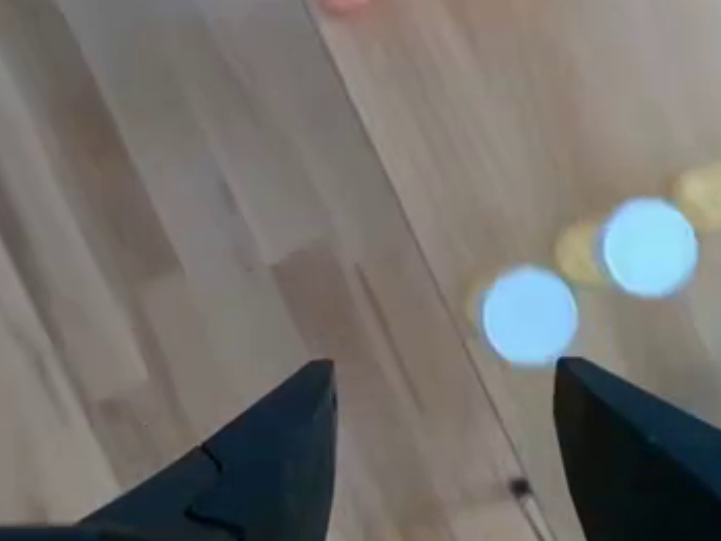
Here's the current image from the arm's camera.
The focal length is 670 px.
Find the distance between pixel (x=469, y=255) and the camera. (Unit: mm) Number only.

242

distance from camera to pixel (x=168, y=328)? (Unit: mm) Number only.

388

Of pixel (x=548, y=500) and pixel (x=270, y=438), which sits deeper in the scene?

pixel (x=548, y=500)

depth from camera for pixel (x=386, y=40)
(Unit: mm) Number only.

242

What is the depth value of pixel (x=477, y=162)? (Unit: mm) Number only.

242

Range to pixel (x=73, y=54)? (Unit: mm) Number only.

389

